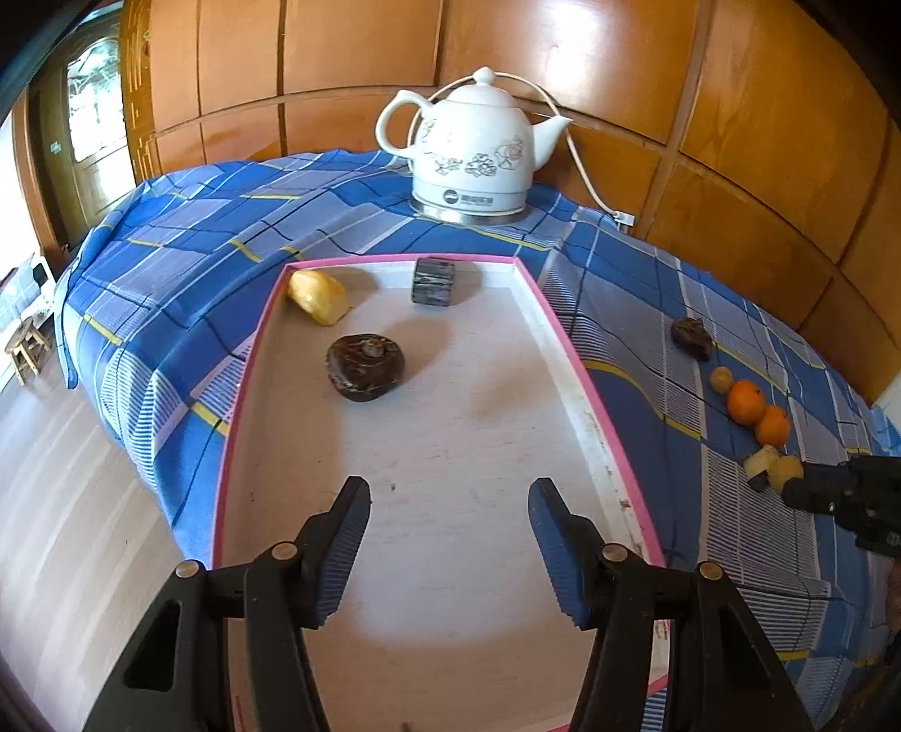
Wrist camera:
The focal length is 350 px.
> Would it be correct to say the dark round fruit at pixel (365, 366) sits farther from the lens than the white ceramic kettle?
No
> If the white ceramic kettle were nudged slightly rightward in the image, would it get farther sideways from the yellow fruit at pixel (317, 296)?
Yes
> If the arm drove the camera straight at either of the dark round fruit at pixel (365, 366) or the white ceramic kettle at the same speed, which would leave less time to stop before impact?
The dark round fruit
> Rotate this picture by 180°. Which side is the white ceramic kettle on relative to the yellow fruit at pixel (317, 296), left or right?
Left
